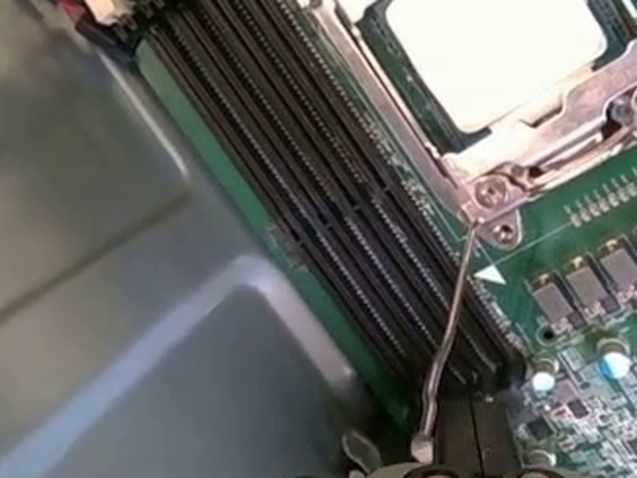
### Estimate how far the thin lever seen at (451,328) lies from the cpu seen at (494,20) in the physical scene. (Unit: inches) A rough figure will do.
3 inches

### Could you estimate how far the cpu seen at (494,20) is from the camera? (Unit: inches) A rough figure will do.
7 inches

### Tell me how far into the scene the thin lever seen at (451,328) sits, measured from the camera. (Unit: inches) A rough figure will do.
8 inches

### Tell me how far into the scene the spot at (251,40) sits, measured from the camera. (Unit: inches) A rough figure will do.
8 inches

### If I'm looking through this camera, how far away is the spot at (534,359)? (Unit: inches) A rough figure will do.
8 inches

### how far is it the spot at (500,302) to the spot at (251,40)
(Unit: inches) A rough figure will do.
4 inches

### I need to know which is nearer the camera, the spot at (500,302) or the spot at (75,402).
The spot at (75,402)

### Check whether the distance from the camera to the spot at (114,47) is below 10 inches. Reply YES or NO.
YES

